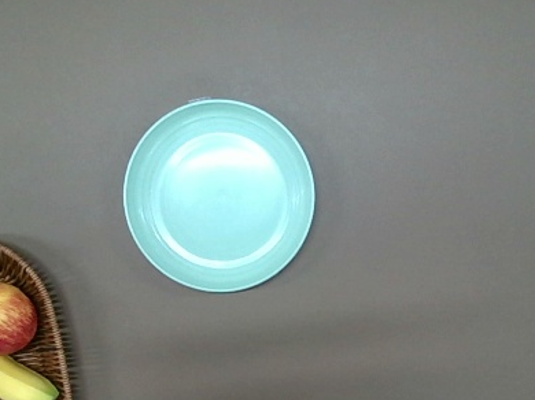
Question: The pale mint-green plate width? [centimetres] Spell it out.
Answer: twenty centimetres

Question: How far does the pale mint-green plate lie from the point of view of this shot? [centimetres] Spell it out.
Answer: fifty-seven centimetres

